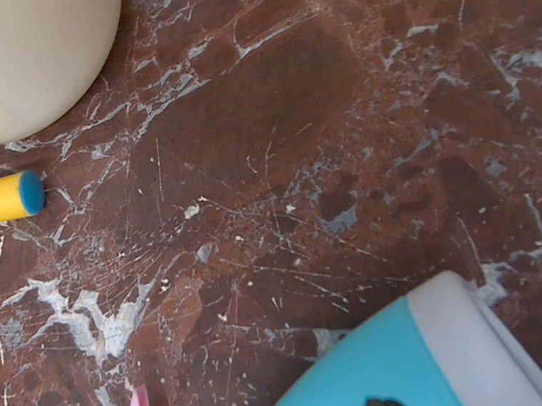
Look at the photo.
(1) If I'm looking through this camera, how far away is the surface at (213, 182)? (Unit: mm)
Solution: approximately 270 mm
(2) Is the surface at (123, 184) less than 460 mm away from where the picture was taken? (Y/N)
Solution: Y
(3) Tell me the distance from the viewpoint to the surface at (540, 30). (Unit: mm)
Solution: approximately 266 mm
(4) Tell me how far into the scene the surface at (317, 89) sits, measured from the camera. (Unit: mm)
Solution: approximately 274 mm
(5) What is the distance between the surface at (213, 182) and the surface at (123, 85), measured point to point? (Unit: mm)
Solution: approximately 85 mm
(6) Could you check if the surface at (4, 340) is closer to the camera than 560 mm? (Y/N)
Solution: Y
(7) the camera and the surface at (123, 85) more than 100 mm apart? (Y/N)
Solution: Y
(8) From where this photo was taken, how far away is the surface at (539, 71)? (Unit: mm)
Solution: approximately 263 mm
